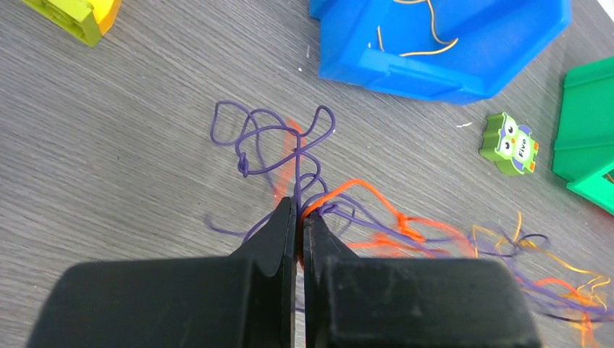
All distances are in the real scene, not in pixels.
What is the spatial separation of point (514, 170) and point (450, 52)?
0.487 feet

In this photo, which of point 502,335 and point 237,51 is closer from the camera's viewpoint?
point 502,335

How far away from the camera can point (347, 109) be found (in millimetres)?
265

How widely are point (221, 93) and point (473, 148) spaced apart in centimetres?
26.3

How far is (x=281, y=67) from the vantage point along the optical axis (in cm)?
24.1

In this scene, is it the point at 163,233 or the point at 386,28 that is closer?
the point at 163,233

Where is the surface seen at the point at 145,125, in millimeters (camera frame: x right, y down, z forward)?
(-103, -32, 199)

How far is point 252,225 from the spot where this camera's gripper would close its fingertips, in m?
0.085

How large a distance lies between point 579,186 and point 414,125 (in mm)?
223

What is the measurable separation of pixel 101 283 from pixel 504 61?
0.293m

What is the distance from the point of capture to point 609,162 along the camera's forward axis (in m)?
0.331

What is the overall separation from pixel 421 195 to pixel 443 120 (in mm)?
81

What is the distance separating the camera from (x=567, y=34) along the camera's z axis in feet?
1.402

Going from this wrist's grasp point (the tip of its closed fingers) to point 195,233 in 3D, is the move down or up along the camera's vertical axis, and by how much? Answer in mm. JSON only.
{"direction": "down", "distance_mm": 20}

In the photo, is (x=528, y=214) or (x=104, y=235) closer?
(x=104, y=235)

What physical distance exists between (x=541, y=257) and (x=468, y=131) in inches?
7.28

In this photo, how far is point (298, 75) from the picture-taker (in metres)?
0.247

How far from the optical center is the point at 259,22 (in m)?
0.236

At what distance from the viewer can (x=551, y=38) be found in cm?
22.1

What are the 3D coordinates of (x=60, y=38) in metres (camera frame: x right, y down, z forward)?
(-0.145, -0.080, 0.182)

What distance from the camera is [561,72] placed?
1.360 ft

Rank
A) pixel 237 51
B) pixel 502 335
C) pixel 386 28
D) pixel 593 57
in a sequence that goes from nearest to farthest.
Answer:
1. pixel 502 335
2. pixel 237 51
3. pixel 386 28
4. pixel 593 57

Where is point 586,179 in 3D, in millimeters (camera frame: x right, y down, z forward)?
(311, 5, 344)

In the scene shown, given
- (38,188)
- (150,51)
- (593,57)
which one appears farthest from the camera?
(593,57)

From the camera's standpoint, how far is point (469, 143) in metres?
0.327

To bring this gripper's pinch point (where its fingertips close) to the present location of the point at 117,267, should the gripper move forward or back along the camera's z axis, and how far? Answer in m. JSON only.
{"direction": "back", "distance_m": 0.116}

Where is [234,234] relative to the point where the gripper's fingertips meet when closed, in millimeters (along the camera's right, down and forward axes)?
(-48, 23, 69)
